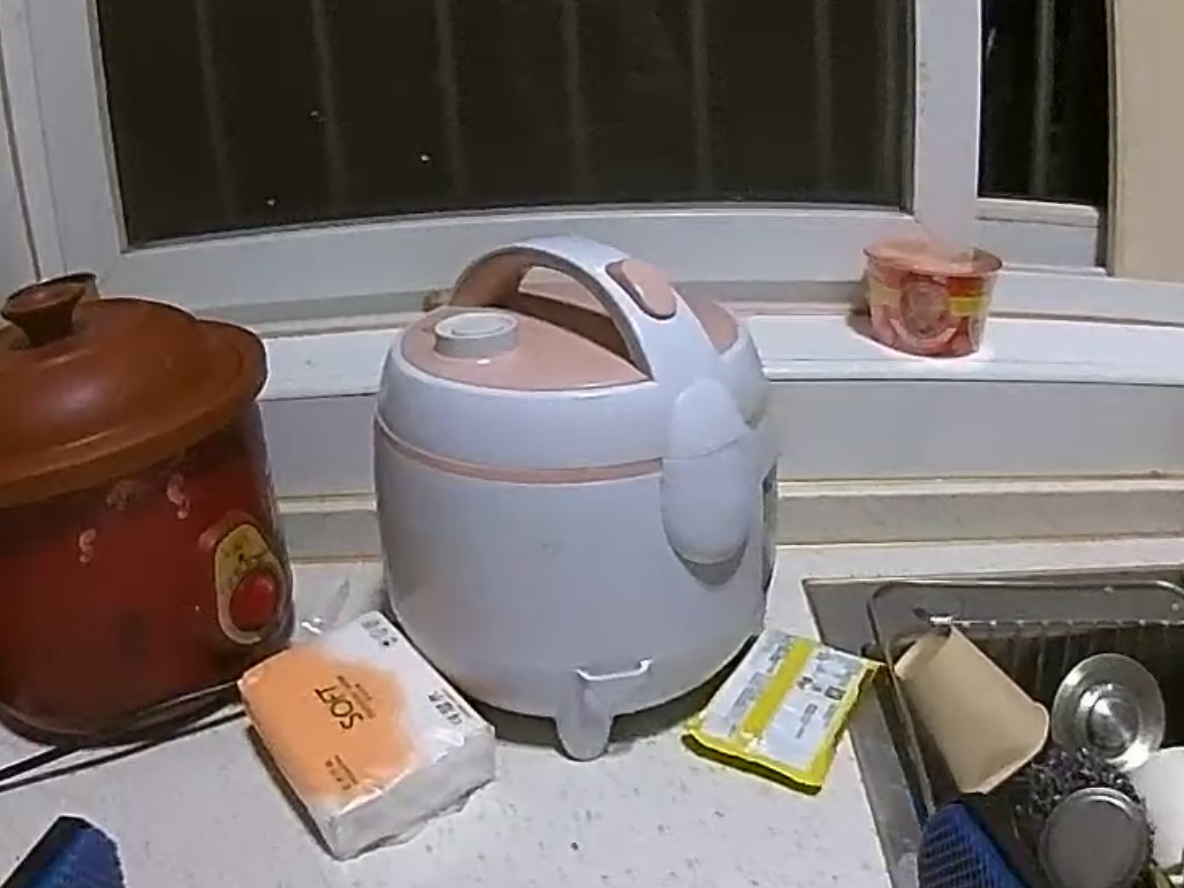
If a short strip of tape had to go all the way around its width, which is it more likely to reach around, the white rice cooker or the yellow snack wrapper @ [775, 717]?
the yellow snack wrapper
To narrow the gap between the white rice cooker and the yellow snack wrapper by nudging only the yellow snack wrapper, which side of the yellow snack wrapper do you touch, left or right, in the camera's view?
right
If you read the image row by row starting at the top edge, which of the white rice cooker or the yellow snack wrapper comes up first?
the white rice cooker
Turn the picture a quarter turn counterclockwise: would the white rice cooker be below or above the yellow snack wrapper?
below
